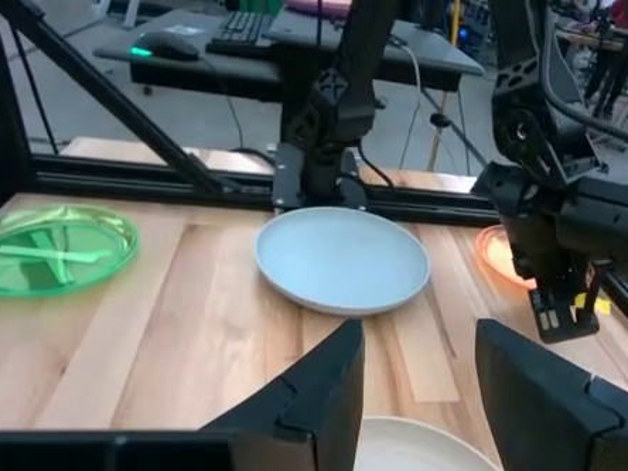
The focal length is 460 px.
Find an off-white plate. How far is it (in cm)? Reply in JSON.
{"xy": [340, 259], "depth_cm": 52.8}
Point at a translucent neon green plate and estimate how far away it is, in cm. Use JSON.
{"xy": [44, 252], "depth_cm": 44.5}
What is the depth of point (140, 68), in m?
0.872
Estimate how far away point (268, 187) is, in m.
0.614
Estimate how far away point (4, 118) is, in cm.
48.9
